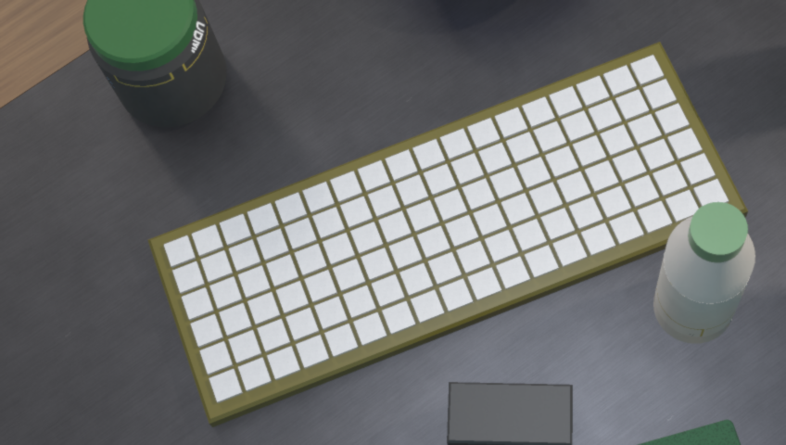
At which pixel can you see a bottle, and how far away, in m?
[703, 273], 0.774 m

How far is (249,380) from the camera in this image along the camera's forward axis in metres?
0.872

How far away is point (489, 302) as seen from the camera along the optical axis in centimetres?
87.9

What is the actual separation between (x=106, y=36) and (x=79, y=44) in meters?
0.988

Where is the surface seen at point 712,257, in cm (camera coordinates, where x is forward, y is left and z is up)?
(75.6, -16.9, -1.8)

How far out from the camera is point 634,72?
0.924 metres

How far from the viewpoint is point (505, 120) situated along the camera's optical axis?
91.9 cm

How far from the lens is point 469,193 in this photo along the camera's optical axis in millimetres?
903

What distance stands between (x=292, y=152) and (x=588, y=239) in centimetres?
20.5

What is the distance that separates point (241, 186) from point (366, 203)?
3.52 inches

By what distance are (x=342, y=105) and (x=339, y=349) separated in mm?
175

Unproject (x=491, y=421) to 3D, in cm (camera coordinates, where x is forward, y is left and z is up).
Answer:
(81.4, -5.6, -11.4)

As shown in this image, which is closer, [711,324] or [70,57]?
[711,324]

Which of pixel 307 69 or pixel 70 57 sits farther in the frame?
pixel 70 57

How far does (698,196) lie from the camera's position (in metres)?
0.888

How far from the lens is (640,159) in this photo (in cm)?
90.0

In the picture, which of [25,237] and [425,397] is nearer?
[425,397]

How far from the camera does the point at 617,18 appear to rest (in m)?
0.957
